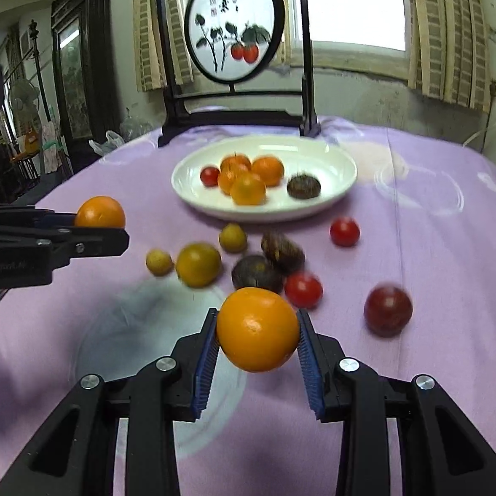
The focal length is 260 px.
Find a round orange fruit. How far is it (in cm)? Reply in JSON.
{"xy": [258, 327], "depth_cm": 9.8}
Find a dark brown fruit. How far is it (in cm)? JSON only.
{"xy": [253, 269], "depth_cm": 21.5}
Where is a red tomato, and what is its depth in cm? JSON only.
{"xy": [302, 287], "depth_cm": 19.7}
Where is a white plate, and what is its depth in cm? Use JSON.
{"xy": [325, 161], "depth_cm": 37.6}
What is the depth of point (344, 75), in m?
0.848
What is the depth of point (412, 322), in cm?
18.0
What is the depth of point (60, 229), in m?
0.107
